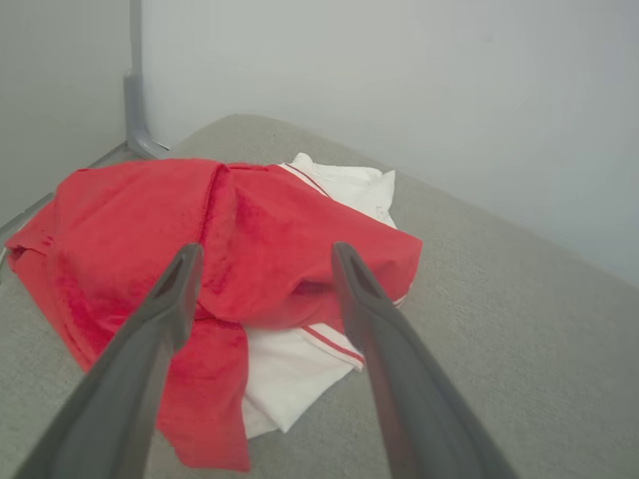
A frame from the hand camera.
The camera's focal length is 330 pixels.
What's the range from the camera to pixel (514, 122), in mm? It's about 538 millimetres away.
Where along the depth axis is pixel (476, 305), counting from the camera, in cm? I'd say 32.8 centimetres.
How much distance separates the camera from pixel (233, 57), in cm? It's 60.3 centimetres away.
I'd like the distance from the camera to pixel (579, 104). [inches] Roughly 19.6 inches.
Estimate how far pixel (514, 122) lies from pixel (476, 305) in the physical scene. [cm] Straight line: 35.9 centimetres.
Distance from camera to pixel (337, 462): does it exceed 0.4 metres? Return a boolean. False
